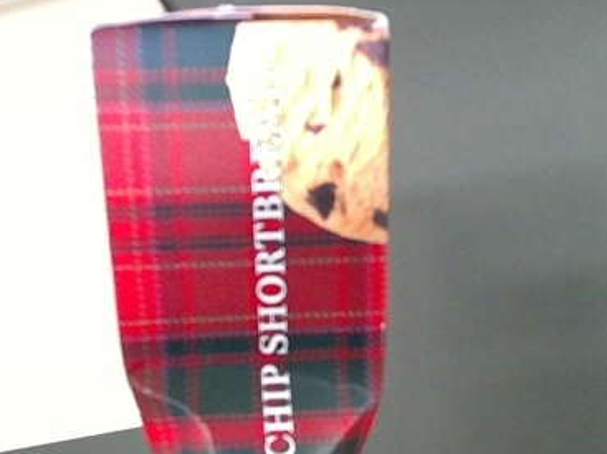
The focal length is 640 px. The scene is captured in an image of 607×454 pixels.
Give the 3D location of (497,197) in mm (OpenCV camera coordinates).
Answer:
(108, -16, 358)

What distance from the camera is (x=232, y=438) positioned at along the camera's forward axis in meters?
0.09

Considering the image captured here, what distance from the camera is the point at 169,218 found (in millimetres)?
85

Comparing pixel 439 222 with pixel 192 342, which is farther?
pixel 439 222

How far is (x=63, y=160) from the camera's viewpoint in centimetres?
37.7

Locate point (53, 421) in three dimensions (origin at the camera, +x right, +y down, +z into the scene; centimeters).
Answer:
(-15.5, 12.1, 38.9)

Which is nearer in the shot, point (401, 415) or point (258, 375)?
point (258, 375)

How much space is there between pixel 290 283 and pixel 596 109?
1.038 ft

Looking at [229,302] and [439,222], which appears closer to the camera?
[229,302]

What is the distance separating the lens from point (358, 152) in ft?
0.28

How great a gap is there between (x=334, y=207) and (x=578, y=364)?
327 millimetres

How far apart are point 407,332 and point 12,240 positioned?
239 millimetres

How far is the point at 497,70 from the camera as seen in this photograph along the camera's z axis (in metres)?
0.35

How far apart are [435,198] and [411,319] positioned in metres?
0.07

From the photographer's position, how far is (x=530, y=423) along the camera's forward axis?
0.36 metres

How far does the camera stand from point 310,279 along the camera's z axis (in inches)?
3.40

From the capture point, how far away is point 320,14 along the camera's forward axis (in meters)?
0.08

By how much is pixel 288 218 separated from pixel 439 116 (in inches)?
11.36

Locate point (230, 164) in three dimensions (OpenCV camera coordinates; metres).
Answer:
(-0.009, -0.008, 0.085)

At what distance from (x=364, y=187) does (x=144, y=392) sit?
0.04 meters

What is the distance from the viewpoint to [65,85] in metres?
0.37
